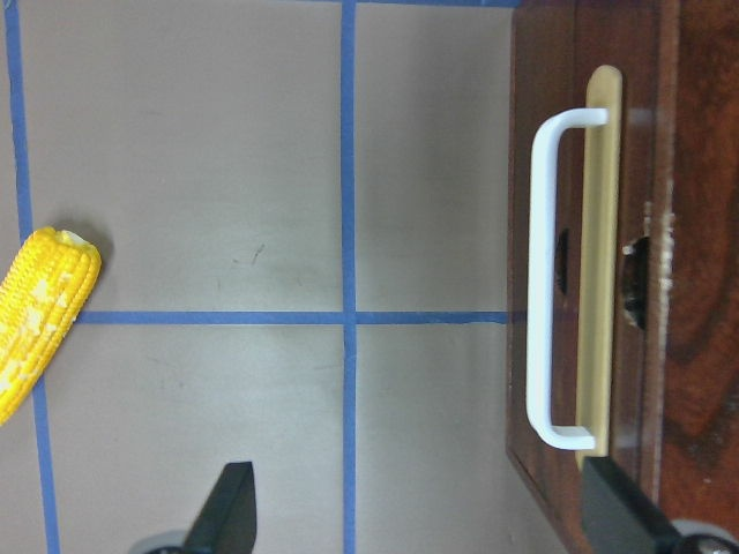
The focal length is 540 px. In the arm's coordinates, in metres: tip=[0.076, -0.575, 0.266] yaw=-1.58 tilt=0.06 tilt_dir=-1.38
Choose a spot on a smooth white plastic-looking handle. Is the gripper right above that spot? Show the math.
Smooth white plastic-looking handle: pixel (562, 438)
Where the gripper would land: (372, 318)
Offset right in the image ≈ 0.086 m
Offset up in the image ≈ -0.033 m
Image right, in the arm's axes = (cos(yaw), sin(yaw)) = (cos(-1.58), sin(-1.58)) = (-0.009, -1.000)
Image up, in the arm's axes = (-sin(yaw), cos(yaw)) = (1.000, -0.009)
Move = offset right · image right + offset up · image up = 0.086 · (-0.009, -1.000) + (-0.033) · (1.000, -0.009) = (-0.034, -0.086) m
Target = tip + move = (0.076, -0.575) + (-0.034, -0.086) = (0.042, -0.661) m
Length of the move = √((-0.034)² + (-0.086)²) = 0.092 m
Lined up (within 0.02 m)? 0.092 ≥ 0.02, so no
